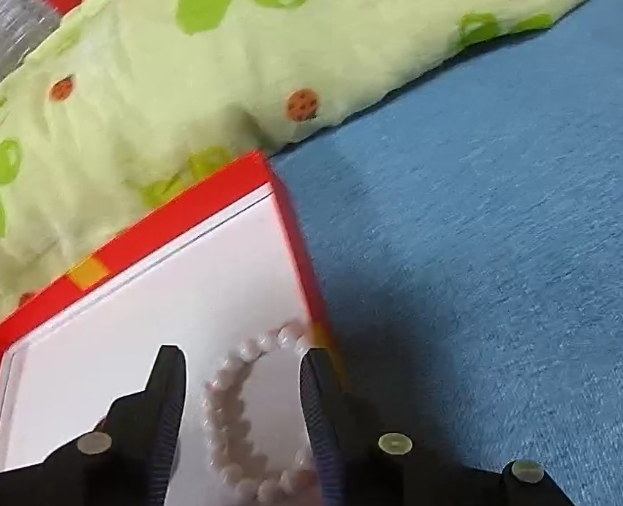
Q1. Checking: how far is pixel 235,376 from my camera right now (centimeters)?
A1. 18.7 centimeters.

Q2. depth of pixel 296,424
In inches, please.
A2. 6.4 inches.

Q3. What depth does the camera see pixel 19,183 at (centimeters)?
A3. 24.2 centimeters.

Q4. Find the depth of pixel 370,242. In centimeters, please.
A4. 20.5 centimeters.

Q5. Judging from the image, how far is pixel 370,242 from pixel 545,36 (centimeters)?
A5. 17.6 centimeters.

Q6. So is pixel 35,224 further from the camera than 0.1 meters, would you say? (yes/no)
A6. Yes.

